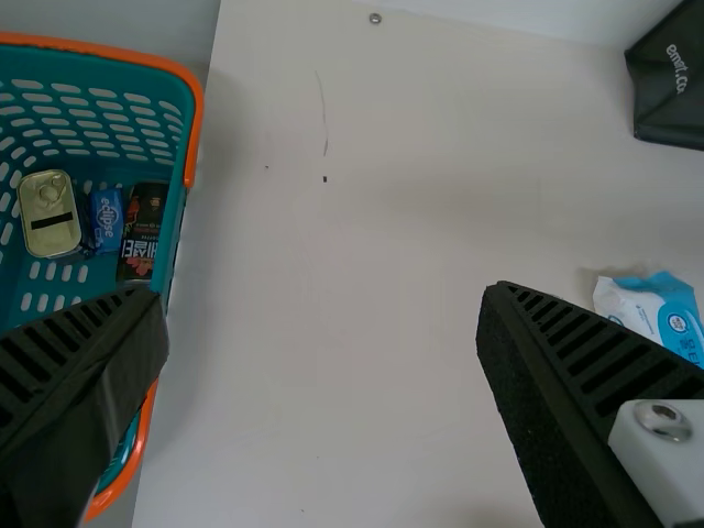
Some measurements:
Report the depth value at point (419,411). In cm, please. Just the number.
38.5
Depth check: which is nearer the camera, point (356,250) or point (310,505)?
point (310,505)
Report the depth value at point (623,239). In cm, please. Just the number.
46.3
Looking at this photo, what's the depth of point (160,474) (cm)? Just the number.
34.3
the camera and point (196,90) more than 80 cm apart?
No
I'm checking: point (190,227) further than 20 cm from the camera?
Yes
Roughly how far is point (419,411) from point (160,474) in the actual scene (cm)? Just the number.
22.3
